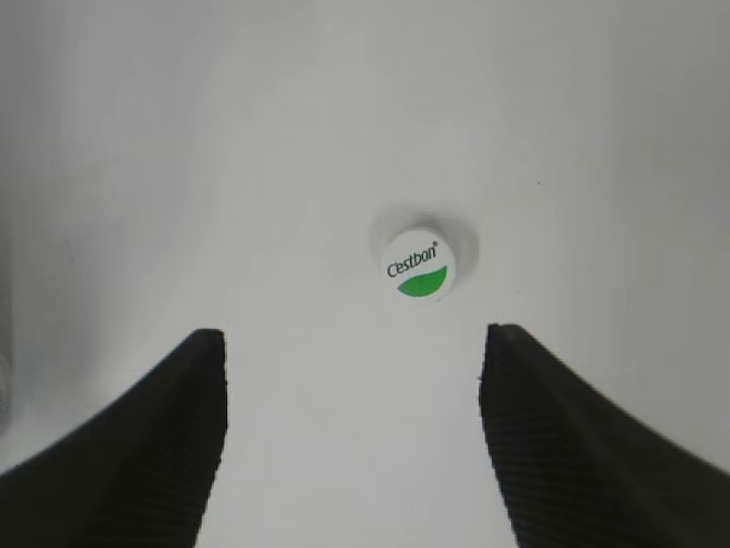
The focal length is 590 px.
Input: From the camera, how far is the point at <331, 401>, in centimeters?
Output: 26.0cm
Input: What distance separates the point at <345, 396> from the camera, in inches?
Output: 10.2in
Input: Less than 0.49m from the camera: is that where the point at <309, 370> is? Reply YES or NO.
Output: YES
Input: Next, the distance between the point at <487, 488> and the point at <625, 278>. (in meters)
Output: 0.102m
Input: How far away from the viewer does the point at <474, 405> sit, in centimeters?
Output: 24.8cm
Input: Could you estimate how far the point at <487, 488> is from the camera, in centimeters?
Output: 25.1cm
